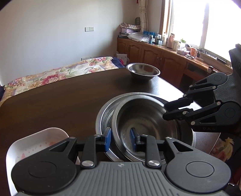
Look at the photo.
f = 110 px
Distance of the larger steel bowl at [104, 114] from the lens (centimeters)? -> Roughly 17.8 cm
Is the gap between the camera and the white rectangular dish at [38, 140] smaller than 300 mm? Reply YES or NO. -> YES
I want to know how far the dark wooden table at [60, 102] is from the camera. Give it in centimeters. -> Roughly 29.7 cm
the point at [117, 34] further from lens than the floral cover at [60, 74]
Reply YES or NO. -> YES
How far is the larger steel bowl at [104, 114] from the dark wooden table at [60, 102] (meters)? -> Roughly 0.196 m
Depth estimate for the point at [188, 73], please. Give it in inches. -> Roughly 44.4 in
